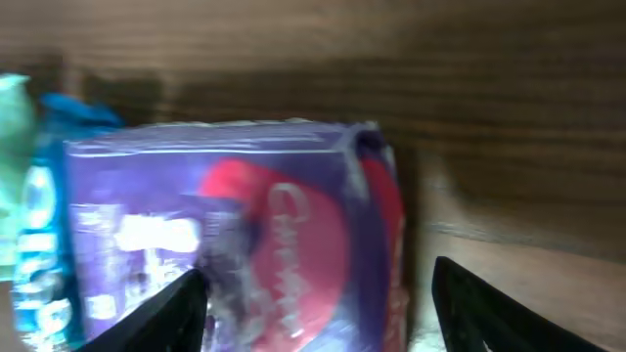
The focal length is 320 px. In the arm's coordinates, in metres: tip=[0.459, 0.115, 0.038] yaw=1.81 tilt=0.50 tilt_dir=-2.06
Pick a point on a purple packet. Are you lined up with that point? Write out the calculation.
Purple packet: at (245, 235)
Where the gripper would land: (309, 291)
Offset right in the picture ~ -0.014 m
Offset up in the picture ~ 0.018 m
Picture right, in the arm's axes = (cos(yaw), sin(yaw)) = (cos(1.81), sin(1.81)) = (-0.237, 0.972)
Picture up, in the arm's axes = (-sin(yaw), cos(yaw)) = (-0.972, -0.237)
Move = offset right * picture right + offset up * picture up = -0.014 * (-0.237, 0.972) + 0.018 * (-0.972, -0.237) = (-0.014, -0.018) m
Target = tip + move = (0.459, 0.115) + (-0.014, -0.018) = (0.445, 0.097) m
Distance to move = sqrt((-0.014)**2 + (-0.018)**2) = 0.023 m
Lined up (within 0.02 m)? 0.023 >= 0.02, so no
